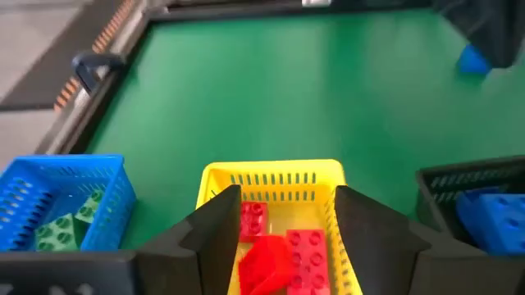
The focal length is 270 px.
Operator: Considering the green block at (61, 233) and the blue basket at (47, 183), which is farther from the gripper's fingertip position?
Robot: blue basket
Operator: Taking the red block at (310, 281) as the reference point, is the green block at (61, 233) to the right or to the left in the picture?
Robot: left
Operator: Left or right: which way does the yellow basket at (294, 184) travel to reach the green block at (61, 233) in this shot?
Robot: left
Operator: Compared with the yellow basket at (294, 184), is the green block at (61, 233) down or up in the picture?
Robot: down
Operator: I need the gripper to get closer to the red block at (310, 281). In the image, should it go down or up?
Robot: down
Operator: Picture the gripper moving 20 cm forward the way it points: would its fingertips end up short of the yellow basket at (294, 184)?
Robot: nope
Operator: So if the arm pushes the gripper 7 cm forward, do the fingertips end up past the red block at (310, 281) or not?
Robot: yep
